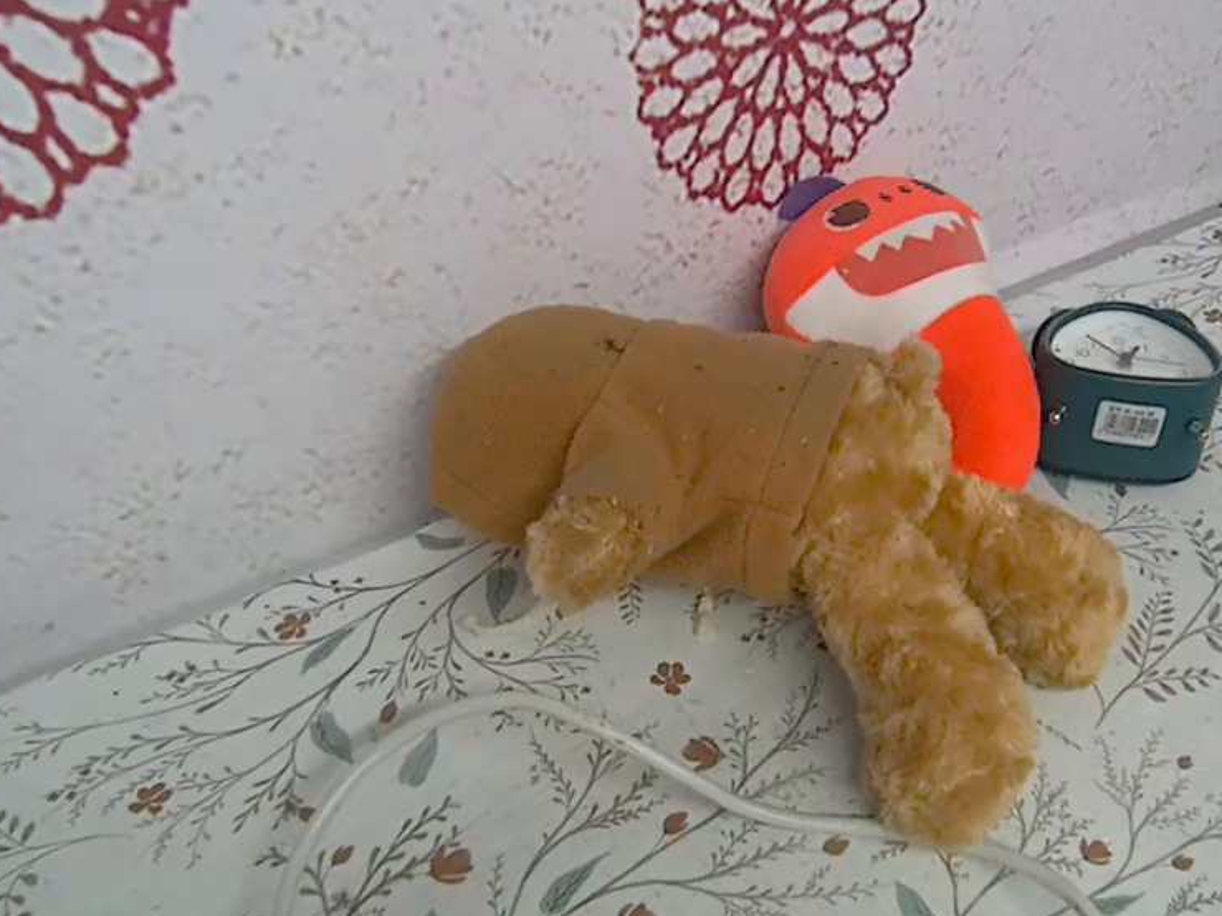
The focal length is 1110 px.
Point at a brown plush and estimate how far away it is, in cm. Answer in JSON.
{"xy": [683, 453], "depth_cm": 43.0}
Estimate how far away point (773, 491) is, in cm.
42.0
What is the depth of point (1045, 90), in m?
0.631
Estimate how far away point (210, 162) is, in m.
0.429
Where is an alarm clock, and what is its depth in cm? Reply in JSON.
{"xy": [1123, 364], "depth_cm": 53.5}
